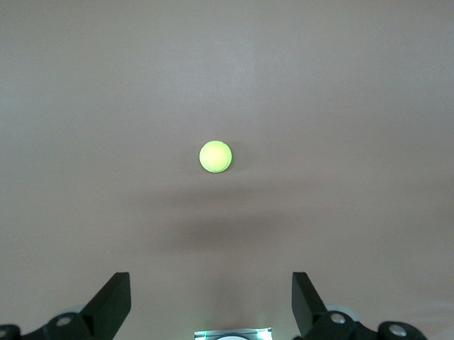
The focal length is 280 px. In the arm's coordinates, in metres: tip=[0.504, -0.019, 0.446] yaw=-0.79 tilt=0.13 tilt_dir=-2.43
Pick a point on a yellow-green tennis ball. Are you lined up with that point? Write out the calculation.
Yellow-green tennis ball: at (215, 152)
Where the gripper would land: (225, 161)
Gap right in the image ≈ -0.020 m
Gap up in the image ≈ 0.018 m
Image right, in the arm's axes = (cos(yaw), sin(yaw)) = (cos(-0.79), sin(-0.79)) = (0.704, -0.710)
Image up, in the arm's axes = (-sin(yaw), cos(yaw)) = (0.710, 0.704)
Move = gap right × image right + gap up × image up = -0.020 × (0.704, -0.710) + 0.018 × (0.710, 0.704) = (-0.001, 0.027) m
Target = tip + move = (0.504, -0.019) + (-0.001, 0.027) = (0.503, 0.008) m
Length of the move = √((-0.001)² + 0.027²) = 0.027 m
Lined up (within 0.02 m)? 0.027 ≥ 0.02, so no
